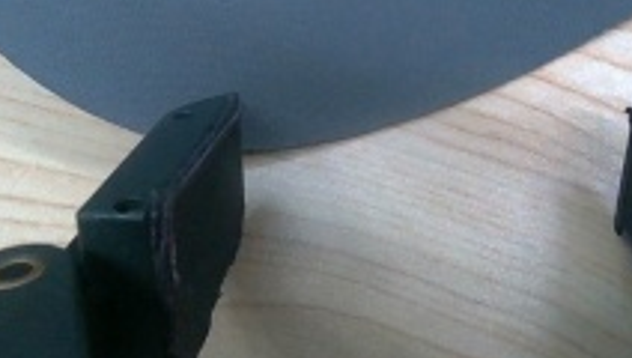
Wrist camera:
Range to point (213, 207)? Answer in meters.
roughly 0.08 meters
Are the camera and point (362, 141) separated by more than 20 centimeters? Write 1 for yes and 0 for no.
0
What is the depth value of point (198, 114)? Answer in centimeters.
roughly 9 centimeters
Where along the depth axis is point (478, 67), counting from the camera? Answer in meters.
roughly 0.11 meters
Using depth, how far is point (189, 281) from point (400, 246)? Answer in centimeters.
roughly 4 centimeters
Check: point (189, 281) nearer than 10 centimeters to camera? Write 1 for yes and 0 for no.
1
